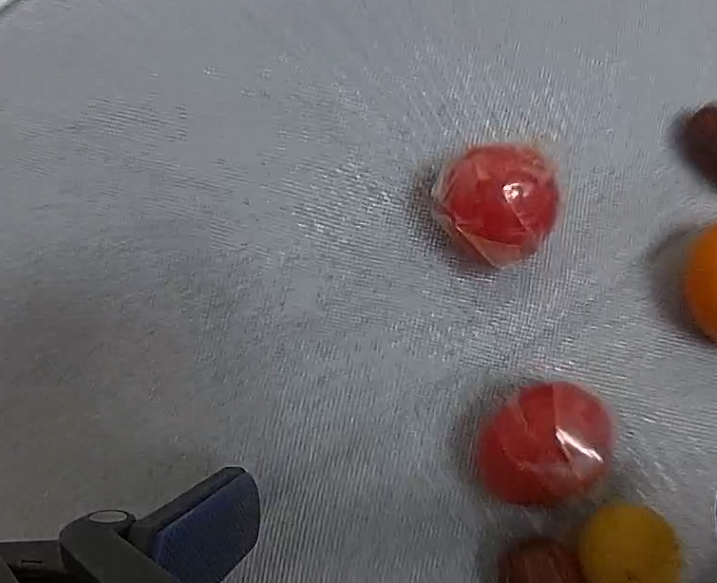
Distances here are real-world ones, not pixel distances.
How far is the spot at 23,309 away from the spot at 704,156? 203 mm or so.
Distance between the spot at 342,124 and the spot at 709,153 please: The distance is about 107 mm.
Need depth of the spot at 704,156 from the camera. The camera is 187 mm from the spot at 704,156.
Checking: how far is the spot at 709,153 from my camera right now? Looks like 185 mm.
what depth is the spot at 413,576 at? Looks like 162 mm.
